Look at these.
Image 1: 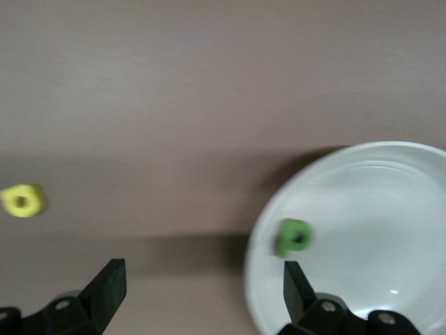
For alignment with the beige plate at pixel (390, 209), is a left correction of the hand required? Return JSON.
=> {"answer": false}
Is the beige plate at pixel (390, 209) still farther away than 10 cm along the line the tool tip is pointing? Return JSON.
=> {"answer": false}
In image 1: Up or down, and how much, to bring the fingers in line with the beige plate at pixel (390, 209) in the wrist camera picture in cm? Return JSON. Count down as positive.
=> {"down_cm": -2.1}
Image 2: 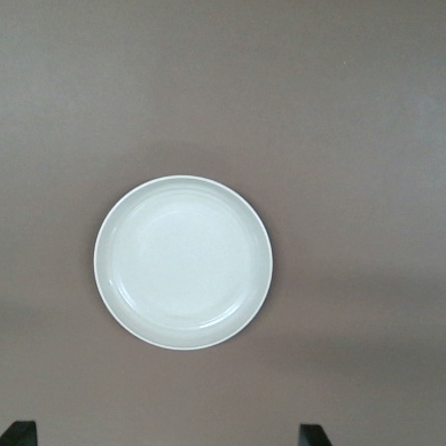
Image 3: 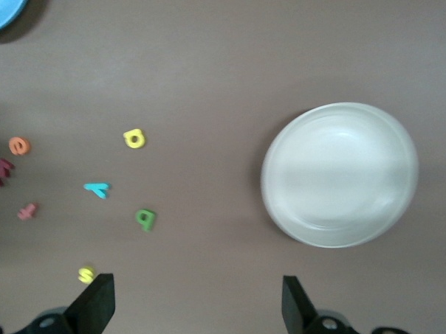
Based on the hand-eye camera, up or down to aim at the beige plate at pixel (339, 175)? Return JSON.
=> {"answer": "up"}
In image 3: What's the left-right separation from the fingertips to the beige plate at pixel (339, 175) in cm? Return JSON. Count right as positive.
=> {"right_cm": 18.0}
